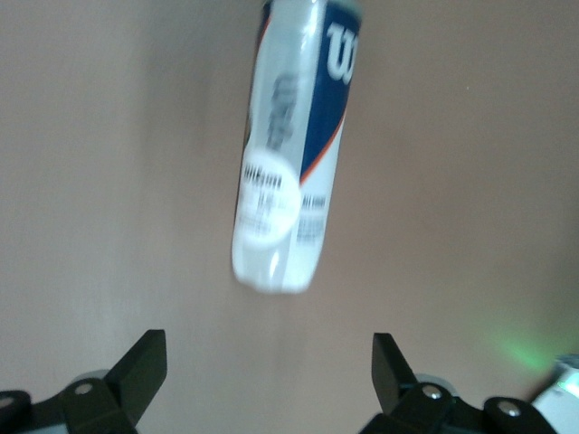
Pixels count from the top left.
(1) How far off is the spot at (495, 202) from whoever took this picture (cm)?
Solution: 40.9 centimetres
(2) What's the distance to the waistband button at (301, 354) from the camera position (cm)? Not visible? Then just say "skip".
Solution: skip
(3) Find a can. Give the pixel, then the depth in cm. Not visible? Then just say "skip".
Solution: (295, 154), 24.7 centimetres
